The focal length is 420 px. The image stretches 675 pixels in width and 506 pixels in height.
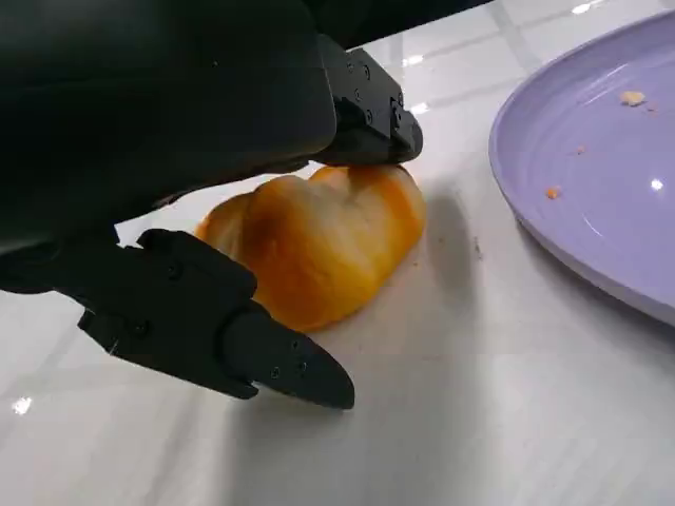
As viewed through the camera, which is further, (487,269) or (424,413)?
(487,269)

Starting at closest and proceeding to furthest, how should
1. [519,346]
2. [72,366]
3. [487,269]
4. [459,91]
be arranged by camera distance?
[519,346] → [487,269] → [72,366] → [459,91]

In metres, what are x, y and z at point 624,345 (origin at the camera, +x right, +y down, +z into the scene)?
(0.082, 0.026, 0.119)

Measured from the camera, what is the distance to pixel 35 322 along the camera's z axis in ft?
0.808

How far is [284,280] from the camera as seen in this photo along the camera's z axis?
13.7 centimetres

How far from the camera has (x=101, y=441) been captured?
0.161 m

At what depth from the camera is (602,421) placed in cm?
10.8

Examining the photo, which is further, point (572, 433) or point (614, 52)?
point (614, 52)

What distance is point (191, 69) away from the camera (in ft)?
0.210

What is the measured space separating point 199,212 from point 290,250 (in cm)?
15.6

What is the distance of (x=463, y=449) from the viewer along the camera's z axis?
114 mm

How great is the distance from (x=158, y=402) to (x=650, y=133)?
0.744 ft

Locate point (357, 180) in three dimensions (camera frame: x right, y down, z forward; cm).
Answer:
(0.5, -2.7, 15.3)

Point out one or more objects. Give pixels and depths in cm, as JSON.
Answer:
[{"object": "bread", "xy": [317, 242], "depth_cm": 13.6}, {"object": "lilac plate", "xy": [601, 170], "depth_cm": 16.2}]

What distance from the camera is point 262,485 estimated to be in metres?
0.127

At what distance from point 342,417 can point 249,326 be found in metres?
0.057

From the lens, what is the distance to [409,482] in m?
0.113

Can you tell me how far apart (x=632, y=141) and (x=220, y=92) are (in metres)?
0.170
